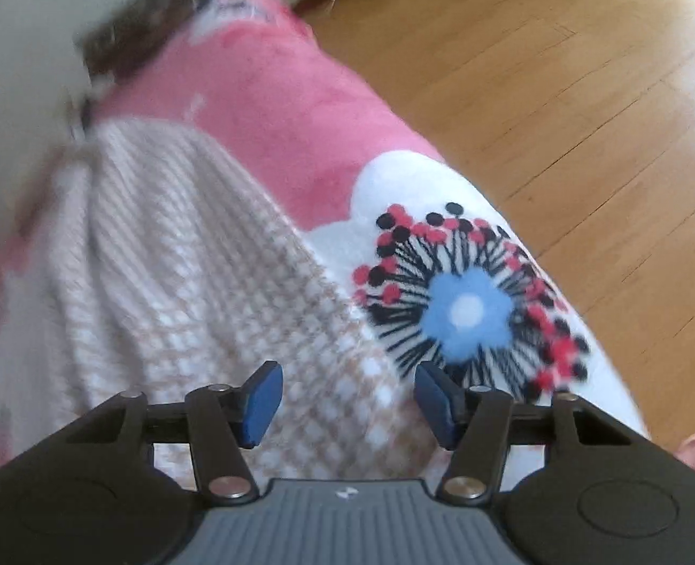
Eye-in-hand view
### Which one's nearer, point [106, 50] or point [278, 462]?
point [278, 462]

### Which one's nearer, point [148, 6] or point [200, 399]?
point [200, 399]

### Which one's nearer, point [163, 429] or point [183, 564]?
point [183, 564]

